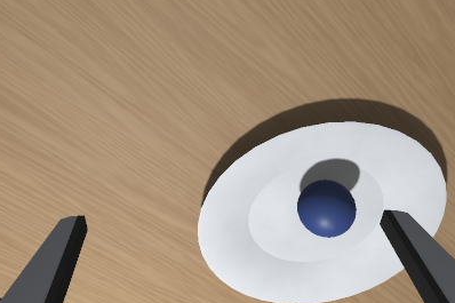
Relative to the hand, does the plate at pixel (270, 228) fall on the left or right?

right

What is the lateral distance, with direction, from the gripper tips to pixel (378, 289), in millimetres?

169 right

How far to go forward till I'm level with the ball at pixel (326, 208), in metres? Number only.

0.116

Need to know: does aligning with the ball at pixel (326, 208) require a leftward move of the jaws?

nope

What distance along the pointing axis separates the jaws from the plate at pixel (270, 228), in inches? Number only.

6.0

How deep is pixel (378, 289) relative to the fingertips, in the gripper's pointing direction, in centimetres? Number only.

16.0

